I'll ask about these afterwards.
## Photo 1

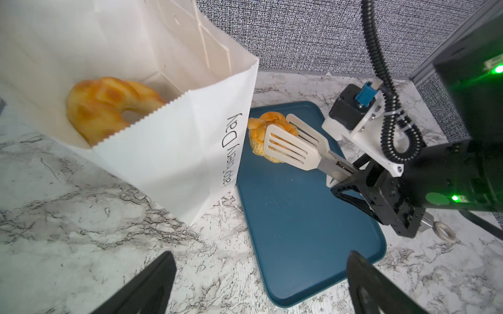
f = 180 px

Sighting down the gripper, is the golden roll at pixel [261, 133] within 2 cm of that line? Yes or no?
yes

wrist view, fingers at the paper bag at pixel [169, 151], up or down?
up

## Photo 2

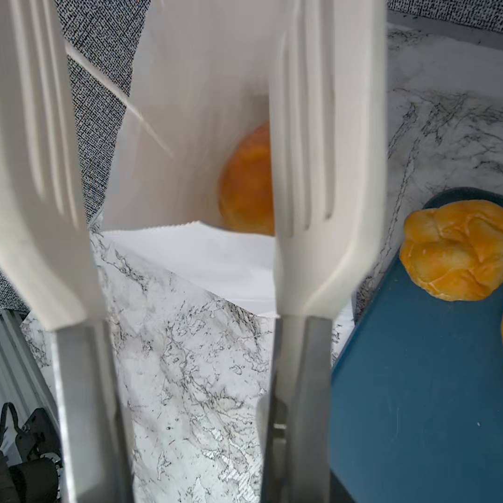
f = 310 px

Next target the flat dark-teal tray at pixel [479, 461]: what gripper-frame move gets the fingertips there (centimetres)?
right 23.0 cm; down 16.9 cm; forward 10.5 cm

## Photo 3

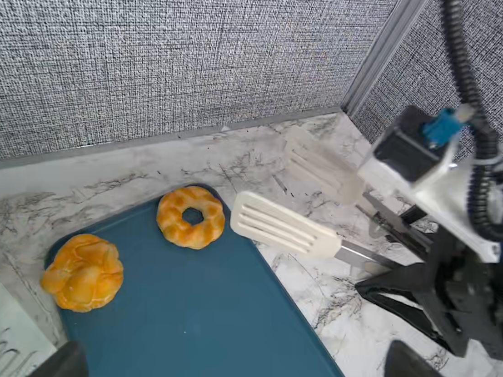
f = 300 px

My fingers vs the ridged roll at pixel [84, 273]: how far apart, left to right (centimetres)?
left 17.1 cm

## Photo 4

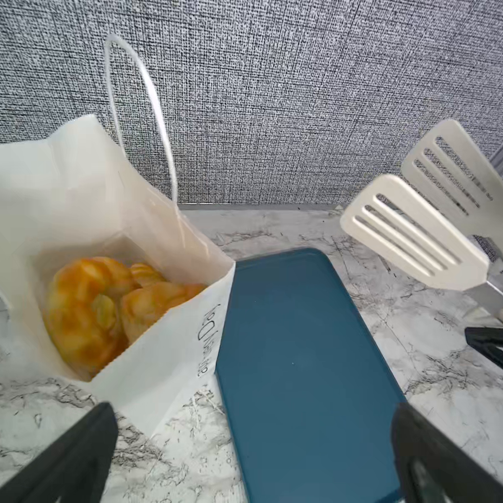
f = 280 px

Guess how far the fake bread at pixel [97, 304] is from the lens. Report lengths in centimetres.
25.5 cm

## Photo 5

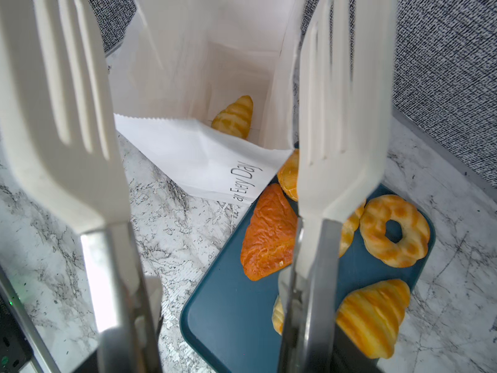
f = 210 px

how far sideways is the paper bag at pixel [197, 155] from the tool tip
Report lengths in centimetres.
left 2.1 cm

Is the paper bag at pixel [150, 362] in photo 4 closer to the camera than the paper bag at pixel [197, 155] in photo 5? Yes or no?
no

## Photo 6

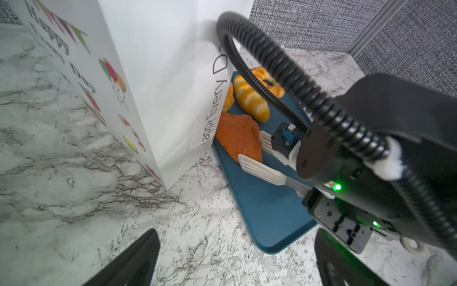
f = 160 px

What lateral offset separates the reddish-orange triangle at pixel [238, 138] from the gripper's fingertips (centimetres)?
right 1.0 cm

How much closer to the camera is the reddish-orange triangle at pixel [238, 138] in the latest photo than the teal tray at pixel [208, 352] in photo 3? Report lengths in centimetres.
8.3 cm

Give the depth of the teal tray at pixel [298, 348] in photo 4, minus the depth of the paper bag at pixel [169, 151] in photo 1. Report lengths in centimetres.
33.3 cm

